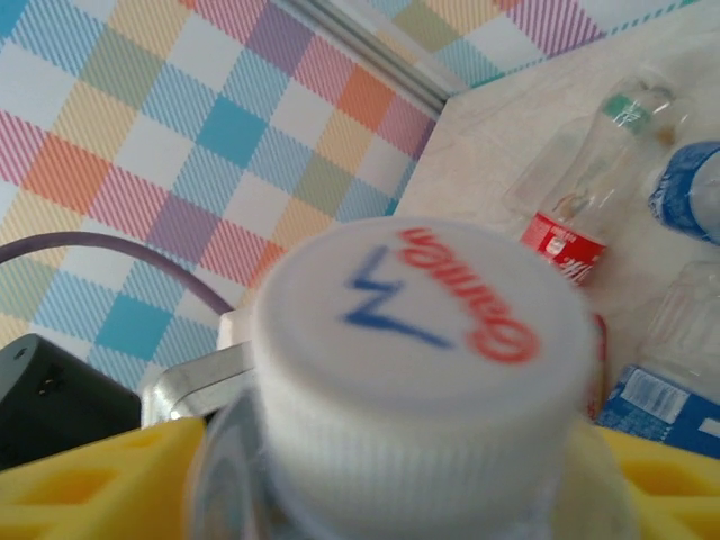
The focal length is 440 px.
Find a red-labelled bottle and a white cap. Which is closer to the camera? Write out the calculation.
Red-labelled bottle: at (563, 242), depth ≈ 34.7 cm
White cap: at (422, 370), depth ≈ 6.1 cm
Depths: 6.1 < 34.7
Closer: white cap
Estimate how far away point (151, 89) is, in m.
0.65
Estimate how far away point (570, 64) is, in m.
0.53
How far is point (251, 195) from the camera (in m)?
0.73
